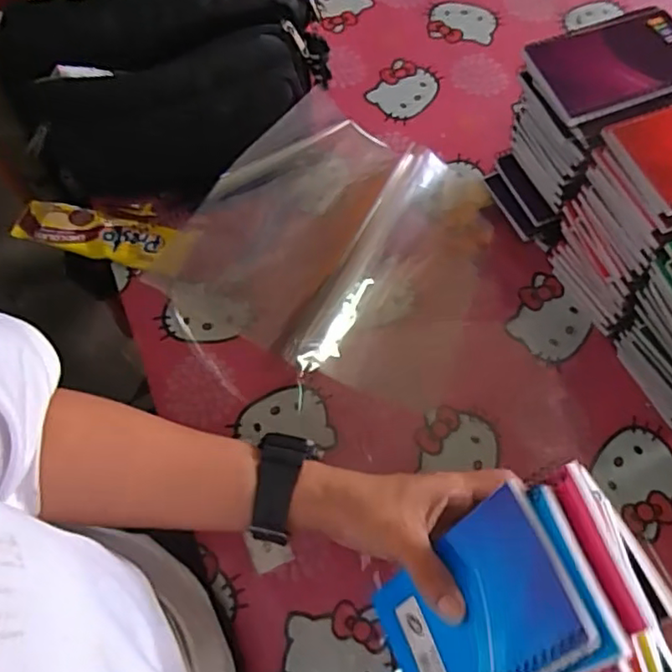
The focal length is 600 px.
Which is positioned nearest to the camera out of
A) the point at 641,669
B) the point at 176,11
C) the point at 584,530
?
the point at 641,669

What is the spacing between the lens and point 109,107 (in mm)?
547

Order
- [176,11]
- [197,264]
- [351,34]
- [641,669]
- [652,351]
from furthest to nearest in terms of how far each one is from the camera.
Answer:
[351,34] → [197,264] → [176,11] → [652,351] → [641,669]

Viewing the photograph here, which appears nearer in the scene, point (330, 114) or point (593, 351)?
point (593, 351)

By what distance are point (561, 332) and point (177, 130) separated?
0.396 meters

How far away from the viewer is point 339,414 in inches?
20.33

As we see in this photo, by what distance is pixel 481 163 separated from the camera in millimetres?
631

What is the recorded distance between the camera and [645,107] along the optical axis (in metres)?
0.445

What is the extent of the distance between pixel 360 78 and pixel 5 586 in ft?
2.030

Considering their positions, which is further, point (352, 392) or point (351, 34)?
point (351, 34)

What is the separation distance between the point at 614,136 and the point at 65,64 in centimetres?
43.7

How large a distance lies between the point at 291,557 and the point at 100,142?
1.328 ft

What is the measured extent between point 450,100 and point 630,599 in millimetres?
559

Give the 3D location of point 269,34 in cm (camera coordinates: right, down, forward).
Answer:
(-5.5, -25.8, 53.0)

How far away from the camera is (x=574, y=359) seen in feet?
1.712

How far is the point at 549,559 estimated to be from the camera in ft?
0.923

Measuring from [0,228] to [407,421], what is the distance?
5.200 ft

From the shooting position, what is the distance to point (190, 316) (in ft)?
1.858

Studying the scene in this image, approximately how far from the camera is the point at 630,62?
1.482ft

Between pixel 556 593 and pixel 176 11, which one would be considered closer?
pixel 556 593

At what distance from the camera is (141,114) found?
0.555 m

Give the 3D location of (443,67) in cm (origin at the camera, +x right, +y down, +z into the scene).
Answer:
(12.5, -30.7, 69.0)

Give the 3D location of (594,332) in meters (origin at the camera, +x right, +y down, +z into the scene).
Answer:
(0.232, -0.003, 0.522)
